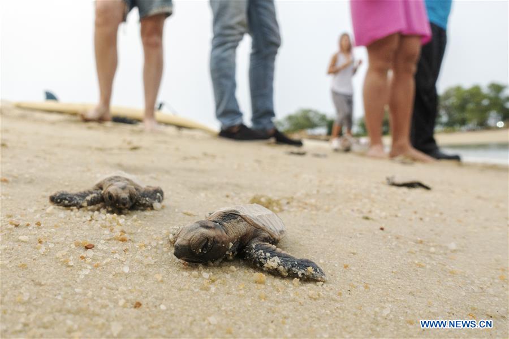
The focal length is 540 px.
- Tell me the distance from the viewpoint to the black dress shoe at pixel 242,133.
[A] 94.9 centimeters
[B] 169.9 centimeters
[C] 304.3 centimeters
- C
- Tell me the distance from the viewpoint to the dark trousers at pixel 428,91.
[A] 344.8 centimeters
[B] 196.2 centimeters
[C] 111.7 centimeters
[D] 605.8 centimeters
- A
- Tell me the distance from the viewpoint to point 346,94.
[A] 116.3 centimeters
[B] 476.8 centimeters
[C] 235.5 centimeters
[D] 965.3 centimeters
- B
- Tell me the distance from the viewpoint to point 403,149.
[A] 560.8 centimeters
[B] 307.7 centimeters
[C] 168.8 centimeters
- B
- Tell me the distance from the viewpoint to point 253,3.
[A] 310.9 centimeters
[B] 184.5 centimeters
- A
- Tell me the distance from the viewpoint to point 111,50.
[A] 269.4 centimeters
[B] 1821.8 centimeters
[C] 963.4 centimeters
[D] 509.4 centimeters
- A
